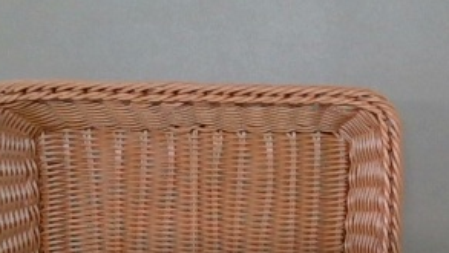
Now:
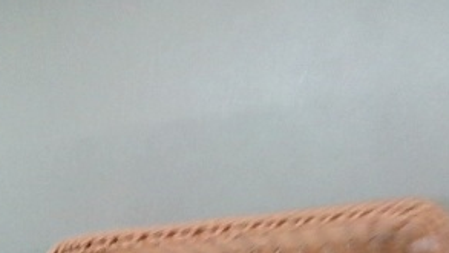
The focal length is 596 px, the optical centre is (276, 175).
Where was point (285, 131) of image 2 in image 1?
[244, 12]
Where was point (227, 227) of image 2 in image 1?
[175, 92]
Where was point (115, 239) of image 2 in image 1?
[54, 91]
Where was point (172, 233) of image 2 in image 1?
[117, 91]
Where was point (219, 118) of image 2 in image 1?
out of view
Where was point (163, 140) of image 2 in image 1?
[115, 2]
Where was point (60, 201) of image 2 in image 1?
out of view
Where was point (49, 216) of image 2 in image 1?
out of view
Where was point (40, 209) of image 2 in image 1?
out of view
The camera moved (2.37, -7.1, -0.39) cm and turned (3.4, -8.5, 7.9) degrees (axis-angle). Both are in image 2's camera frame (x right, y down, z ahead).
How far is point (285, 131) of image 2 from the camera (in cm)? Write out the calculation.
Match in image 1: (244, 12)
Lens distortion: small
Without the rotation = (244, 12) rotated by (-3.4, 8.5, -7.9) degrees = (313, 49)
Disparity in y = 49 - 131 = -82 px
Pixels from centre = 49 - 175 = -126 px
Depth = (focal length * move down - pixels from centre * move ahead) / disparity = (596 * (-7.1) - (-126) * (-0.39)) / (-82) = (-4231.6 - 49.14) / (-82) = -4280.74 / (-82) = 52.2 cm
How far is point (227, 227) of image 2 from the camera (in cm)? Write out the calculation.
Match in image 1: (175, 92)
Lens distortion: small
Without the rotation = (175, 92) rotated by (-3.4, 8.5, -7.9) degrees = (257, 137)
Disparity in y = 137 - 227 = -90 px
Pixels from centre = 137 - 175 = -38 px
Depth = (focal length * move down - pixels from centre * move ahead) / disparity = (596 * (-7.1) - (-38) * (-0.39)) / (-90) = (-4231.6 - 14.82) / (-90) = -4246.42 / (-90) = 47.2 cm
